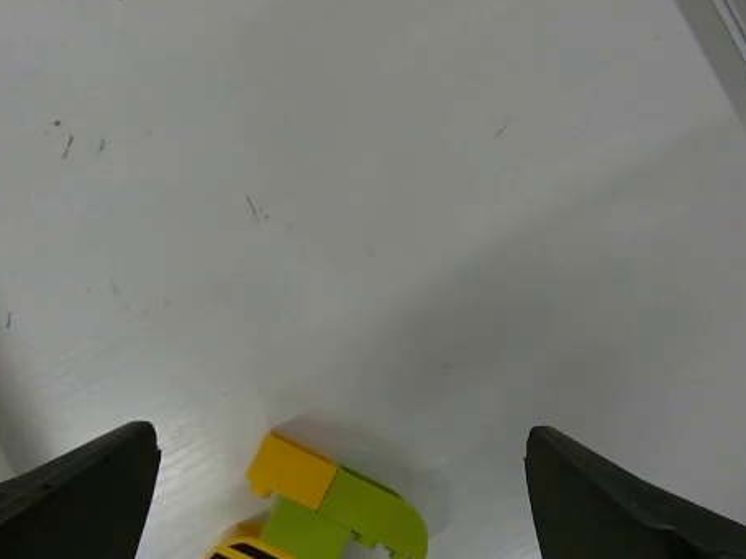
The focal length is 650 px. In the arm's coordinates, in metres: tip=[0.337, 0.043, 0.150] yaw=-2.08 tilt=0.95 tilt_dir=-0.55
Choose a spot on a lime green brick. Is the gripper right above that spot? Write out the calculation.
Lime green brick: at (295, 530)
Where the gripper would land: (333, 425)
Error right in the picture ≈ -0.015 m
Error up in the picture ≈ -0.039 m
Picture right, in the arm's axes = (cos(yaw), sin(yaw)) = (cos(-2.08), sin(-2.08)) = (-0.487, -0.873)
Picture up, in the arm's axes = (-sin(yaw), cos(yaw)) = (0.873, -0.487)
Move = error right × picture right + error up × picture up = -0.015 × (-0.487, -0.873) + (-0.039) × (0.873, -0.487) = (-0.027, 0.032) m
New position = tip + move = (0.337, 0.043) + (-0.027, 0.032) = (0.310, 0.075) m
Length of the move = √((-0.027)² + 0.032²) = 0.042 m
Lined up (within 0.02 m)? 0.042 ≥ 0.02, so no
